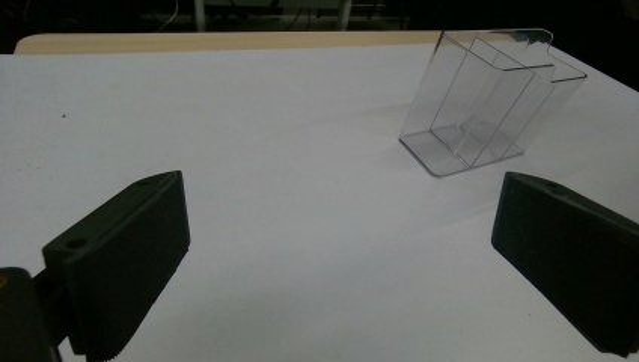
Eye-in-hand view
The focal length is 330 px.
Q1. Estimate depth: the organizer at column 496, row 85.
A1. about 9 inches

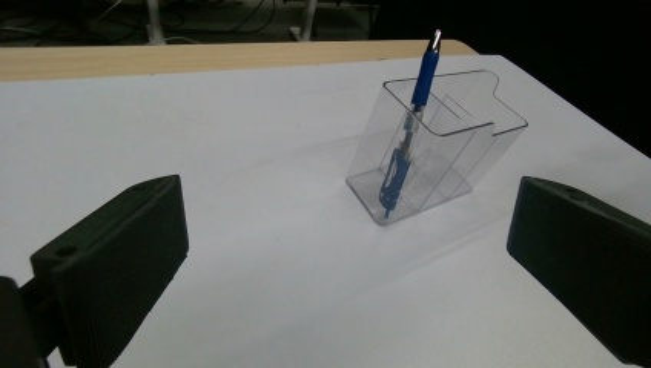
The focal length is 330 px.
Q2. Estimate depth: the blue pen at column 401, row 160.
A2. about 9 inches

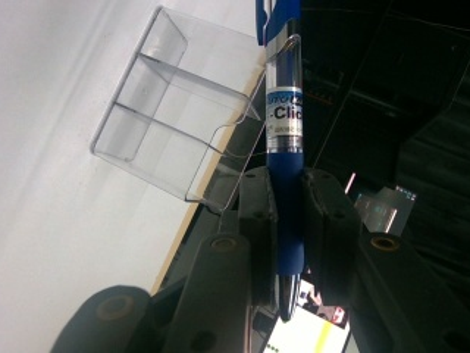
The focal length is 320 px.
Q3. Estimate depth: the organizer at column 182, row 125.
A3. about 9 inches

